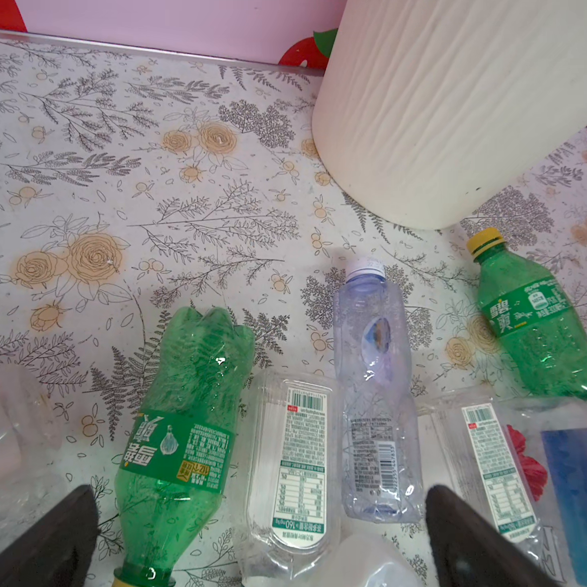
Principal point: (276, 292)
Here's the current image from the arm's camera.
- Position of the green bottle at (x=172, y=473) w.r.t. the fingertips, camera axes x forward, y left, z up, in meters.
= 0.080, 0.046, -0.027
